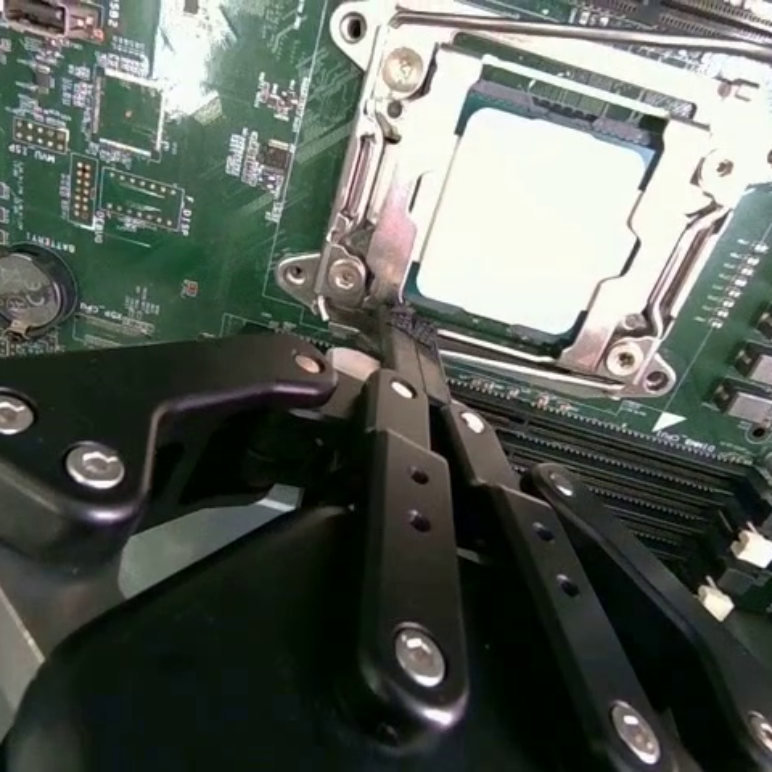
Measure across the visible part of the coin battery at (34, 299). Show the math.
True size ≈ 2.1 cm
Edge pixels: (5, 250), (50, 326)
Size in pixels = √((50 − 5)² + (326 − 250)²) = 88 px
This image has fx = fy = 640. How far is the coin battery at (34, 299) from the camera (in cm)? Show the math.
Distance = focal length × true size / size in pixels = 640 × 2.1 / 88 = 15.3 cm
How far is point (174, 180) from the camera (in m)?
0.150
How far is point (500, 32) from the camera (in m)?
0.127
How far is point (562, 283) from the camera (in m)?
0.144
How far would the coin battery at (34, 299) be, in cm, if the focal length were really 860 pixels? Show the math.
Distance = focal length × true size / size in pixels = 860 × 2.1 / 88 = 20.5 cm
